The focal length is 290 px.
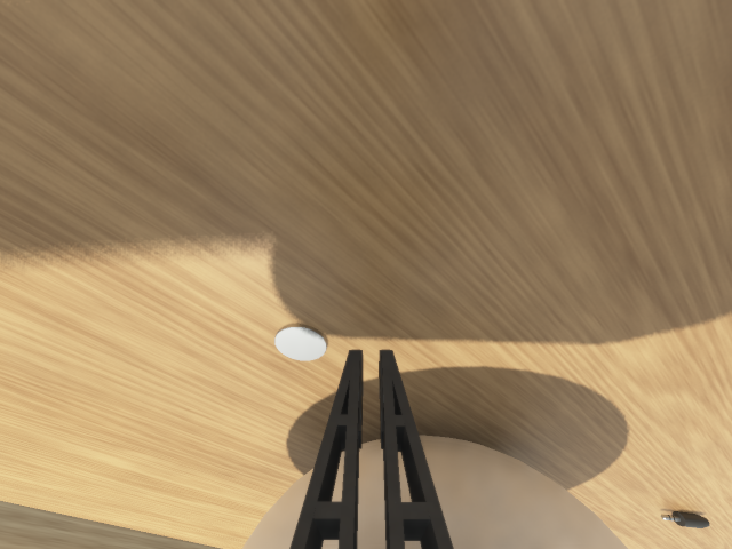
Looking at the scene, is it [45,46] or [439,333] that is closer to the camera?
[45,46]

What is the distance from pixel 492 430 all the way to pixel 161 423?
0.190 meters

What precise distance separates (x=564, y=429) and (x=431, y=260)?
0.455 feet

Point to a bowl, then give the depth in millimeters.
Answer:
(469, 500), 104 millimeters

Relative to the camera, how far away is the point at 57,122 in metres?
0.074

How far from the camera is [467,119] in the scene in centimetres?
7.0

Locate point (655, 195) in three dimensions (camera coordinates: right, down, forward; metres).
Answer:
(0.078, -0.022, 0.079)

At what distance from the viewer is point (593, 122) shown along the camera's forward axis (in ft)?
0.228

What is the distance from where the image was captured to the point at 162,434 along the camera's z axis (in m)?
0.181

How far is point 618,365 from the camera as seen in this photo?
0.124 metres

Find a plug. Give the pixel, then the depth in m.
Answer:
[686,519], 0.223 m

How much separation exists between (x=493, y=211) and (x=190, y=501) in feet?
1.129

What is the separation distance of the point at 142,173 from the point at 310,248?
0.050 meters

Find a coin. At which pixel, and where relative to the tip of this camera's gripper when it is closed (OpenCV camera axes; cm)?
[301,342], offset (-2.8, -0.3, 1.4)

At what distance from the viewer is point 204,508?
27.4 centimetres

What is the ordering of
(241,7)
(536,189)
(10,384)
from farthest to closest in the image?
(10,384)
(536,189)
(241,7)

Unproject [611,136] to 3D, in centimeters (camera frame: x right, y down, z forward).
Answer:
(6.0, -3.3, 7.1)

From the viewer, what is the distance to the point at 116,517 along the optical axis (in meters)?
0.306

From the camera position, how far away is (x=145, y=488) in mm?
246

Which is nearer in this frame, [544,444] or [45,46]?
[45,46]
